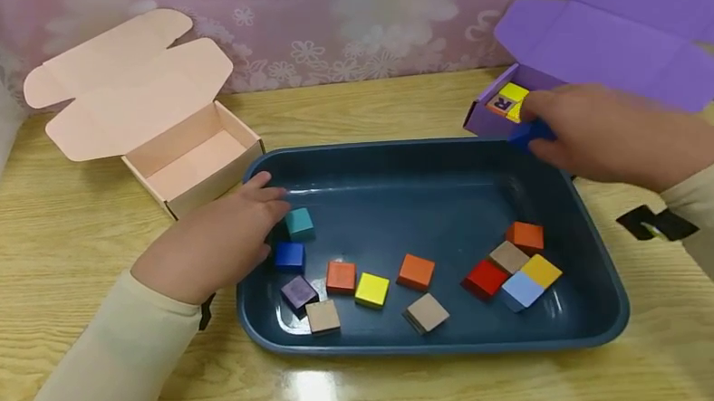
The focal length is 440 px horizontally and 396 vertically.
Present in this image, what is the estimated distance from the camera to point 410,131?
61.7 centimetres

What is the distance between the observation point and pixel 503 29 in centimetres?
59.9

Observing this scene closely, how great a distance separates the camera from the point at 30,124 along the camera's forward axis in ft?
1.904

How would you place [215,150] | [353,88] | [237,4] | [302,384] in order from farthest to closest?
[353,88] > [215,150] > [237,4] > [302,384]

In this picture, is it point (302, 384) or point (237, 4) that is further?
point (237, 4)

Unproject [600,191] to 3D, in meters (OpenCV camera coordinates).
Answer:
(0.284, -0.015, 0.572)

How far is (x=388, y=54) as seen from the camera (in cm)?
62.4

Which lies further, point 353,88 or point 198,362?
point 353,88

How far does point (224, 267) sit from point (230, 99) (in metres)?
0.374

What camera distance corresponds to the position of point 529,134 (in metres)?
0.455

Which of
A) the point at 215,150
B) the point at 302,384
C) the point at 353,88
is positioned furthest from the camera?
the point at 353,88

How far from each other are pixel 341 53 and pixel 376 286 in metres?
0.366

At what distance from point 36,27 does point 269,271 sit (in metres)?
0.443

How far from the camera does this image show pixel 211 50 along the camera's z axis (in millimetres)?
542

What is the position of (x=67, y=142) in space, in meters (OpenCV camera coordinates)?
(-0.339, -0.074, 0.462)

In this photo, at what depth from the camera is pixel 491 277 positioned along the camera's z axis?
1.563 ft

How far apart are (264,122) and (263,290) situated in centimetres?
27.2

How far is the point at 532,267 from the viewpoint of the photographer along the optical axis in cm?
48.6

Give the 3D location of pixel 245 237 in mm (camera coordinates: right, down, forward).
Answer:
(-95, 35, 364)

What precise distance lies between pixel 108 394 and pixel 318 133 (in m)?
0.418

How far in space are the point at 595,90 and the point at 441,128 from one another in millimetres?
258

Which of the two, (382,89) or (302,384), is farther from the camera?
(382,89)

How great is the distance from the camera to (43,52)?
50.1cm
